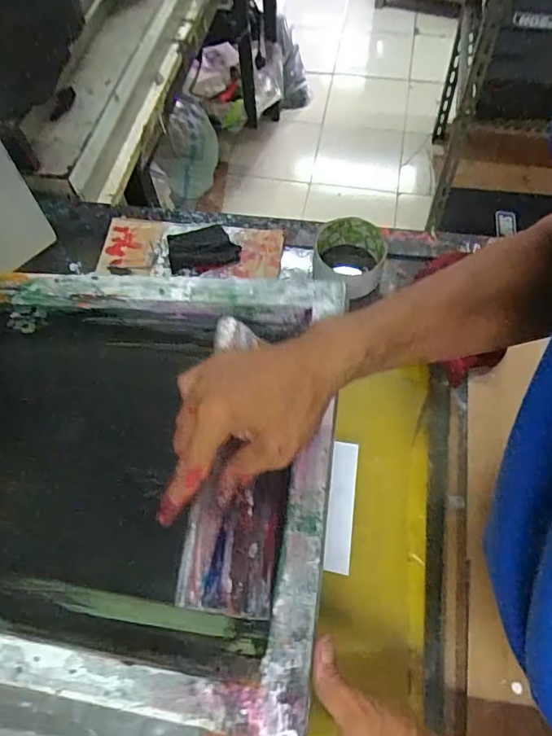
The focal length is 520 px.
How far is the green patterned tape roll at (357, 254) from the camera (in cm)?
59.5
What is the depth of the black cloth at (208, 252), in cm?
62.5
